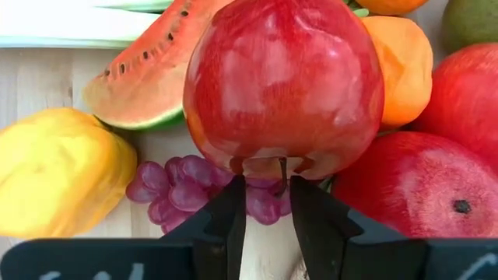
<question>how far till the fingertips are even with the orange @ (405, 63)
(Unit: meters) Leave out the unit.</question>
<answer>0.031</answer>
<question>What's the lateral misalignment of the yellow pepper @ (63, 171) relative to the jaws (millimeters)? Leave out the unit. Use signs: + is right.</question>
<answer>-104</answer>
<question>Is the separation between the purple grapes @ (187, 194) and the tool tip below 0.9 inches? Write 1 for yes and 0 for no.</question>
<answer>0</answer>
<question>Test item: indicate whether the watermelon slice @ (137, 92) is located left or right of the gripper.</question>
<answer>left</answer>
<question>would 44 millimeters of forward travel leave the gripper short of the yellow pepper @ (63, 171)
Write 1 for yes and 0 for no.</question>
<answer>0</answer>
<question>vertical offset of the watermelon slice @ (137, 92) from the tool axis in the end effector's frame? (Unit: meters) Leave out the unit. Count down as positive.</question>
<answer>-0.030</answer>
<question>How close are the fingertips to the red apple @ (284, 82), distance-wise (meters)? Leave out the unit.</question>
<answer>0.051</answer>
